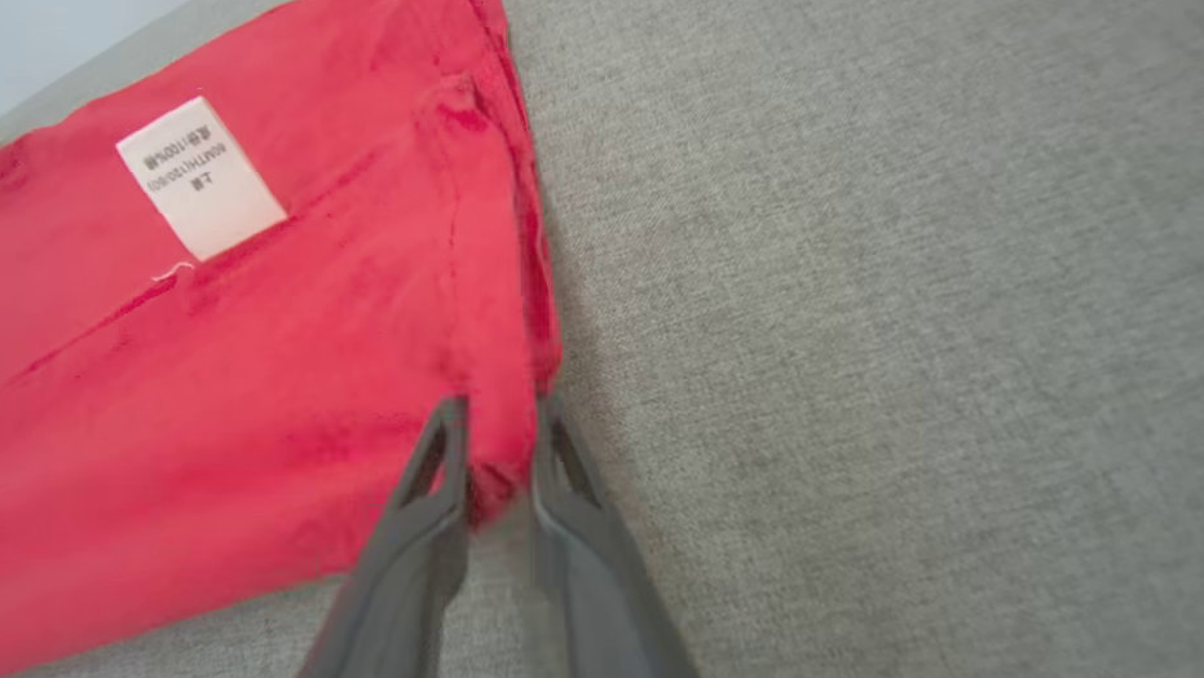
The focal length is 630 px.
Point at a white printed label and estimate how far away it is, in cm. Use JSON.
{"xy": [180, 152], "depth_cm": 14.8}
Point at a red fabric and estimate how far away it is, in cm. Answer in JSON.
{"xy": [88, 447], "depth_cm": 16.2}
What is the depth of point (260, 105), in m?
0.208
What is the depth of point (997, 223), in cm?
11.6
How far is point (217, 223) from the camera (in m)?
0.163
